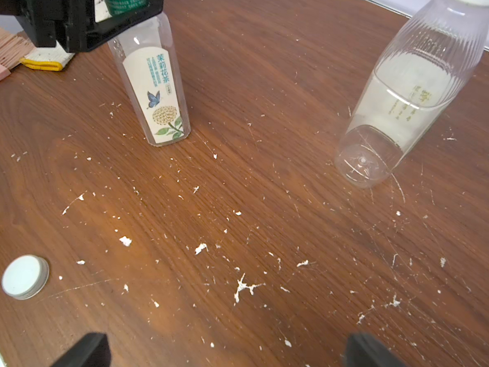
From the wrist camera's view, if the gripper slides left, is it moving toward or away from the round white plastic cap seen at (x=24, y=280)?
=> toward
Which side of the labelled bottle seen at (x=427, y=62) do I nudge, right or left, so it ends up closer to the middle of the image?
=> right
